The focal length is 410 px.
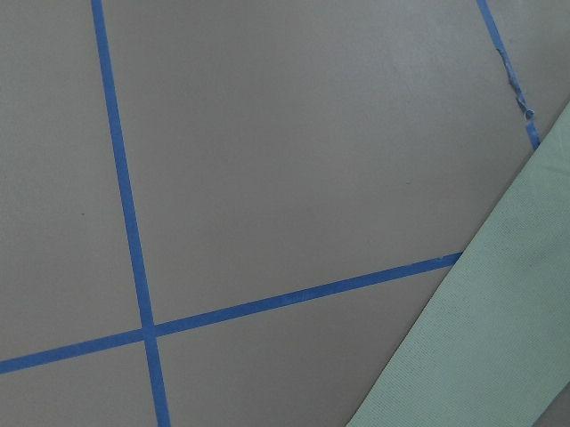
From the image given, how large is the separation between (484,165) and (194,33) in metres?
0.315

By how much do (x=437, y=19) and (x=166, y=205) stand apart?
0.341 metres

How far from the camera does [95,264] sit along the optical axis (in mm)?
358

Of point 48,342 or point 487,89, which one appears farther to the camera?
point 487,89

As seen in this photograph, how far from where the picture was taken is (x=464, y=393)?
35.7 centimetres

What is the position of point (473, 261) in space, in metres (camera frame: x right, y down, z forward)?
(0.174, 0.043, 0.383)

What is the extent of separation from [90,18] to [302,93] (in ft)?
0.730

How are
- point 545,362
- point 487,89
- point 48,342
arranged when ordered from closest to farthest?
point 48,342 → point 545,362 → point 487,89

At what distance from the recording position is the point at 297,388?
34.9 centimetres

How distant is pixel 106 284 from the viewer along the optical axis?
355 millimetres

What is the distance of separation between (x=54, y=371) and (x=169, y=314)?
0.101 metres

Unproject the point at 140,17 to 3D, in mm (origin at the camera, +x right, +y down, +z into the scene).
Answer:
(-145, -199, 413)

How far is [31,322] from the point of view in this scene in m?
0.344

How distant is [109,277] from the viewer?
35.7cm

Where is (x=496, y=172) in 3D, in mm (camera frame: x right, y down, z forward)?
(207, -43, 406)

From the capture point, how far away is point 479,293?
0.377 m

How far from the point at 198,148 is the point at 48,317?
193mm

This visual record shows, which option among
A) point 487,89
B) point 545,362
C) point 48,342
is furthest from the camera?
point 487,89

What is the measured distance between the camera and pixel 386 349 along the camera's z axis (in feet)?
1.189

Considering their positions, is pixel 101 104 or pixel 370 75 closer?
pixel 101 104

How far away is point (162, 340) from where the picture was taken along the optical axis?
1.146 ft

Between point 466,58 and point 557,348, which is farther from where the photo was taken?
point 466,58

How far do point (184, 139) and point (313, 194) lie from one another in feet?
0.429
